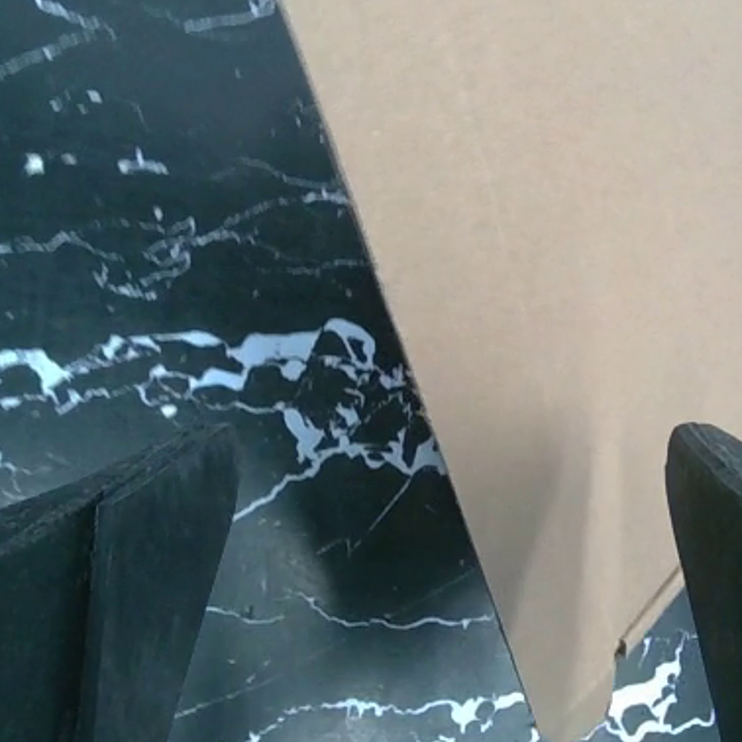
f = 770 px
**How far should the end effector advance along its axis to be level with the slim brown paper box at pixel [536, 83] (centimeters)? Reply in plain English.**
Along the gripper's pointing direction, the slim brown paper box at pixel [536, 83] lies ahead of the fingertips by 6 cm.

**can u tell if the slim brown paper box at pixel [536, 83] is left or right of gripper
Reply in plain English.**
The side of the gripper that the slim brown paper box at pixel [536, 83] is on is the right.

